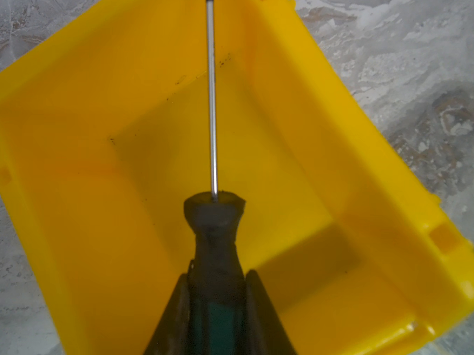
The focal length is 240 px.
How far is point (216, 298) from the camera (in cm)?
7.8
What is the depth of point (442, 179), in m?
0.136
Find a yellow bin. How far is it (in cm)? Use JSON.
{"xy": [89, 120], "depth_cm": 13.1}
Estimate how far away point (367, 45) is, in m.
0.149
